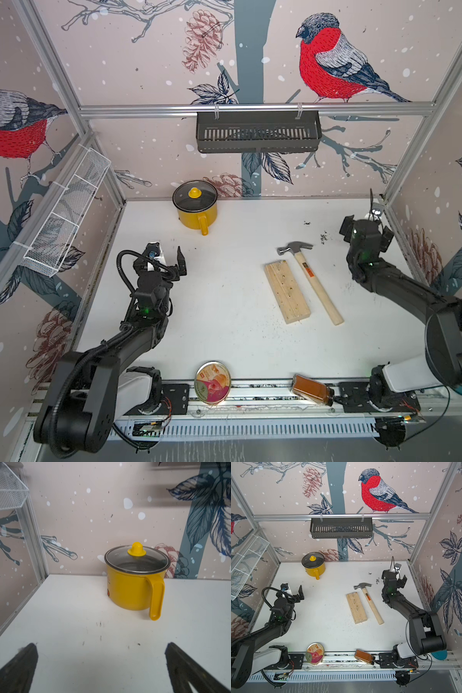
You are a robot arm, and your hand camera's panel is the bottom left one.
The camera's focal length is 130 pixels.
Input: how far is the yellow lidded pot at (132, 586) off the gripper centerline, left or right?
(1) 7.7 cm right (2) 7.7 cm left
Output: (1) 7.7 cm right
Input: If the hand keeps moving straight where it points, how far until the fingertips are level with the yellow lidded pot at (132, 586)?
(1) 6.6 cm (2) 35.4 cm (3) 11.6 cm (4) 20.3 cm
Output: (4) 20.3 cm
